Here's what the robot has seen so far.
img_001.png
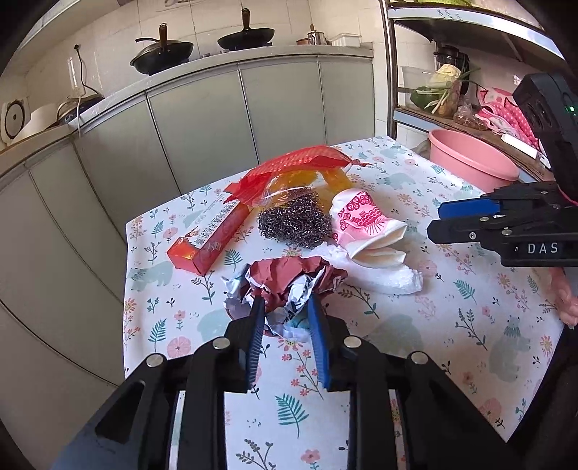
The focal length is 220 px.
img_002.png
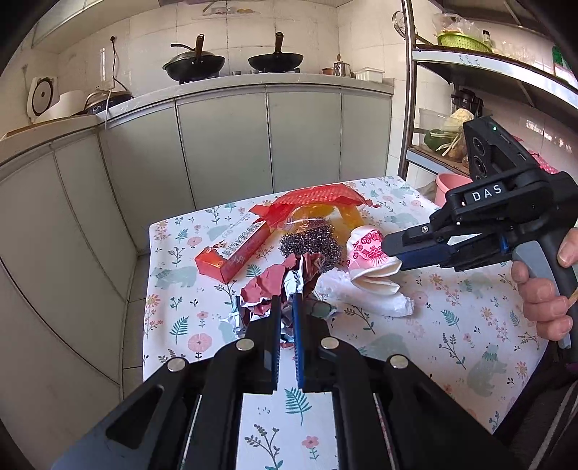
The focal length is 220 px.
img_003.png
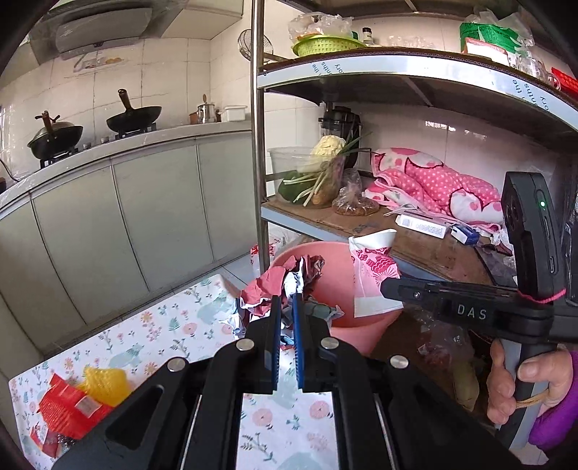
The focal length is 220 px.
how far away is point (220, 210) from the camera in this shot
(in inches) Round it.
It's roughly 43 in from the lens.

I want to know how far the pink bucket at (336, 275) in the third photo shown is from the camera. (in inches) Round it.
I'd say 18 in.

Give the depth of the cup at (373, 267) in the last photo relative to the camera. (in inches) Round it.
Around 8 in.

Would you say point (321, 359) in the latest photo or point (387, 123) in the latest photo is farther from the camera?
Point (387, 123) in the latest photo is further.

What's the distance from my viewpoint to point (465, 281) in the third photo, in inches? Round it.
About 12 in.

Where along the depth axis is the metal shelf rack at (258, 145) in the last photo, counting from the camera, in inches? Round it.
Looks like 23 in.

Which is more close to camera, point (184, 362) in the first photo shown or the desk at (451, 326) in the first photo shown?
Point (184, 362) in the first photo shown sits closer.

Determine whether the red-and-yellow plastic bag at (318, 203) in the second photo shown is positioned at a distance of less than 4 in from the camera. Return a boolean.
false

